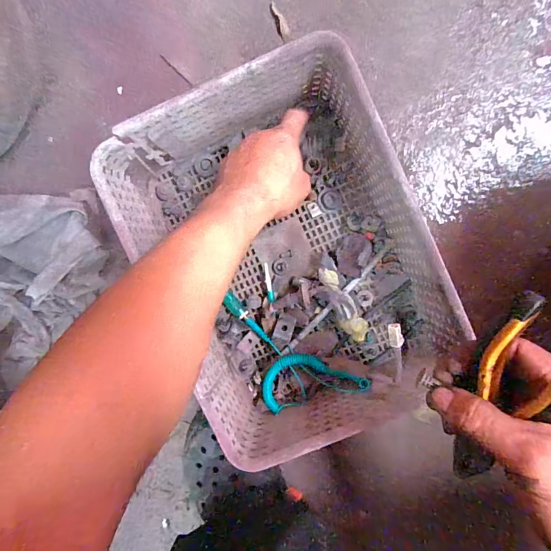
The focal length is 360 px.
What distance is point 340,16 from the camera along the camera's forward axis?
41.4cm

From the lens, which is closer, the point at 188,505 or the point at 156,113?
the point at 156,113

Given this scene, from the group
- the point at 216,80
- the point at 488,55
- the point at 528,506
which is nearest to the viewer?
the point at 528,506

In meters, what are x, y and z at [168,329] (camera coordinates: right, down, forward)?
(-0.067, 0.034, 0.224)

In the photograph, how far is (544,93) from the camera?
0.39m

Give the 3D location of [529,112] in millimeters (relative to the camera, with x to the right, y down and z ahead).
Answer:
(278, -179, 393)

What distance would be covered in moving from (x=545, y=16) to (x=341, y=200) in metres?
0.28

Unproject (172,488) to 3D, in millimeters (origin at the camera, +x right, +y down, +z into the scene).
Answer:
(-146, 303, 512)

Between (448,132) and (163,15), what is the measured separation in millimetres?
381

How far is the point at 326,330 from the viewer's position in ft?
1.44

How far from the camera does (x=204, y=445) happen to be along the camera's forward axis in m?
0.43

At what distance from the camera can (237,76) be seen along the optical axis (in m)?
0.33

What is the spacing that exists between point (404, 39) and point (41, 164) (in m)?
0.49

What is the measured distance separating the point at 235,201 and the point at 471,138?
0.30m

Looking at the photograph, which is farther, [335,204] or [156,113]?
[335,204]

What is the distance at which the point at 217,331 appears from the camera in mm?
440

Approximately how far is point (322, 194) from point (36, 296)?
371mm

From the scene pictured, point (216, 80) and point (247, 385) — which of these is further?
point (247, 385)

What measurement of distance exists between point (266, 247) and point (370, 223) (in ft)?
0.41

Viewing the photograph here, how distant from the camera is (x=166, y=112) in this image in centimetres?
34.0

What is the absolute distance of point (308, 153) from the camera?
0.41 metres

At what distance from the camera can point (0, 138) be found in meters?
0.44

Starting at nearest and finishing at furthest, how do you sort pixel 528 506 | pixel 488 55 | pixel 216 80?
1. pixel 528 506
2. pixel 216 80
3. pixel 488 55
